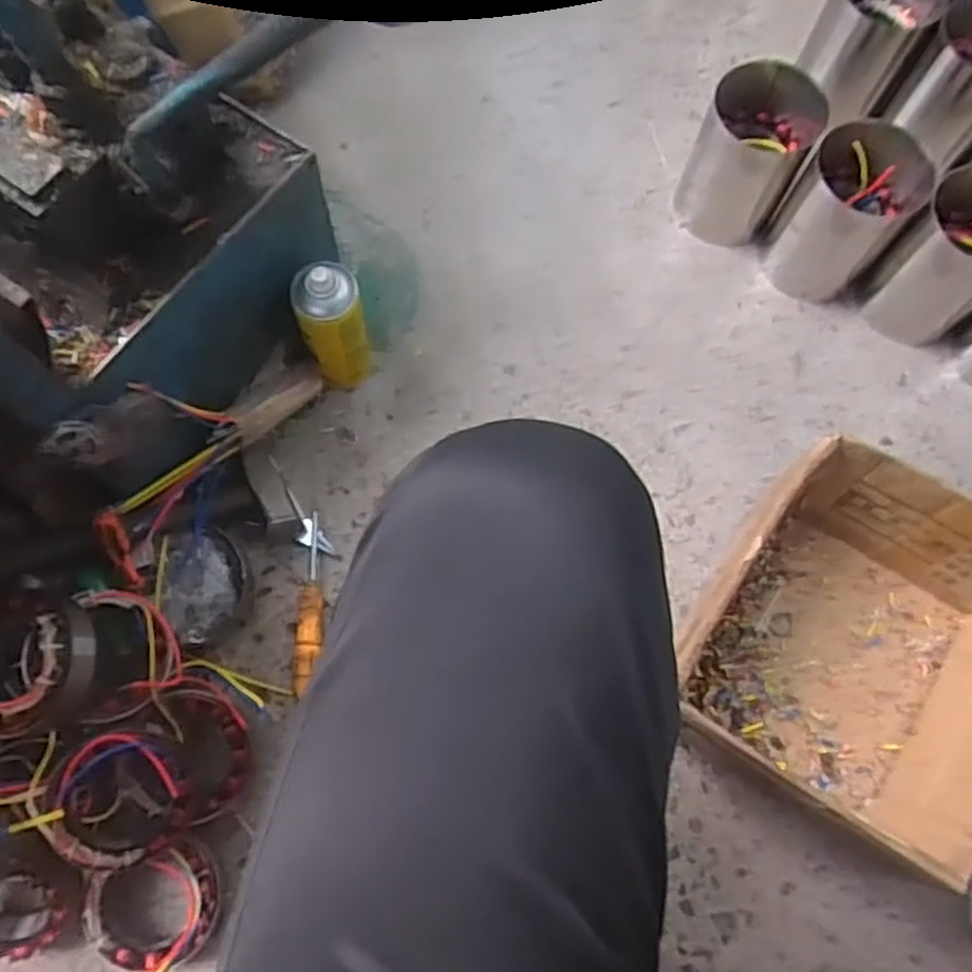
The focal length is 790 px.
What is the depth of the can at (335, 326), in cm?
81.6
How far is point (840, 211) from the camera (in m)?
0.834
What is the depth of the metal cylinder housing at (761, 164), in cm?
89.8
